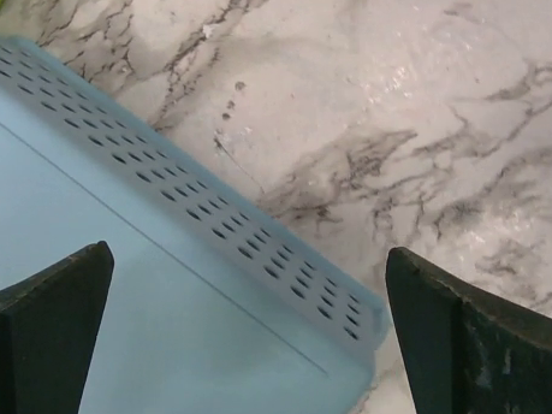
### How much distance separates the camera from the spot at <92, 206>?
20.0 cm

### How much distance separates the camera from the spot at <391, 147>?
26.1 cm

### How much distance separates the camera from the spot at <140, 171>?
22.0 cm

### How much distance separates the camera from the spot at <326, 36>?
26.0 cm

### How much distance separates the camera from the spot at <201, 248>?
19.5 cm

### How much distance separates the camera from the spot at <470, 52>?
24.9 cm

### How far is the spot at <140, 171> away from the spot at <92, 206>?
3.0 cm

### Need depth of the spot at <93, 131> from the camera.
22.8 cm

